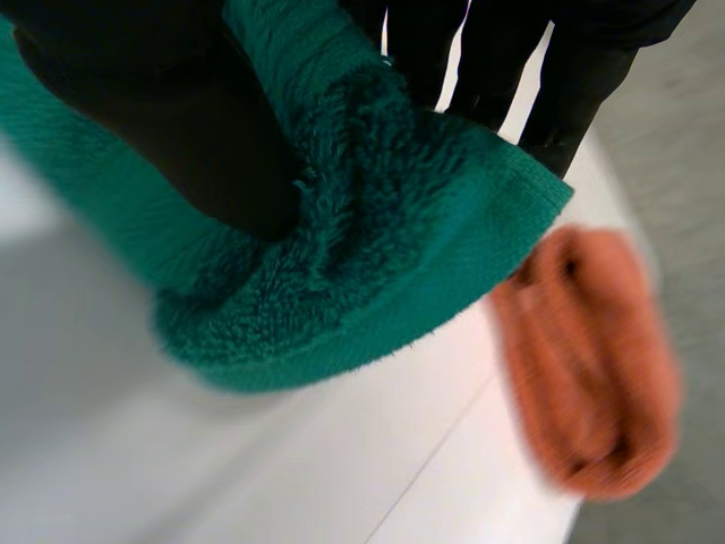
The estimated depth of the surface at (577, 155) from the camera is 54.6 cm.
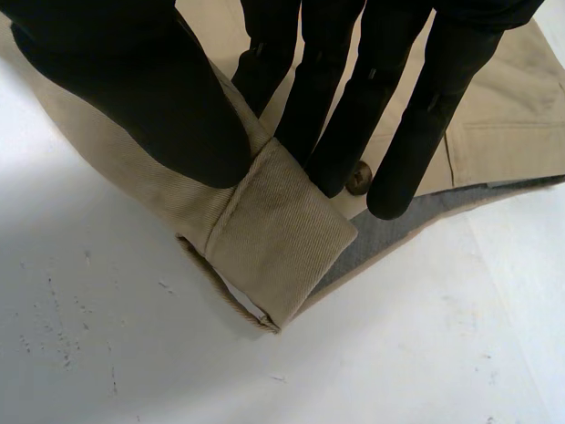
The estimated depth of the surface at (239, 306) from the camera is 15.5 cm.
